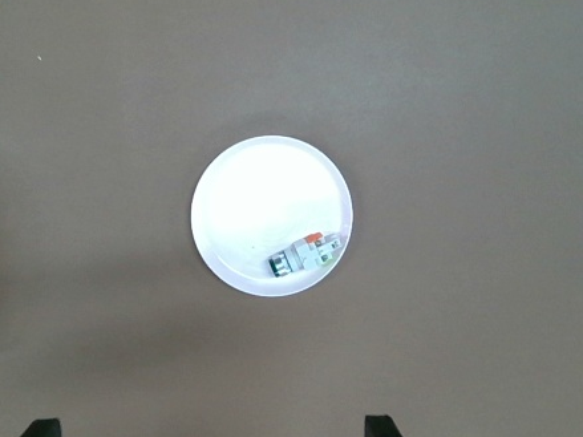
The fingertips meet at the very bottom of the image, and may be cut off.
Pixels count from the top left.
What planar nudge makes the fingers point straight at the white plate at 272,191 in m?
Answer:
Needs 0.044 m right and 0.064 m up to point at the white plate at 272,191.
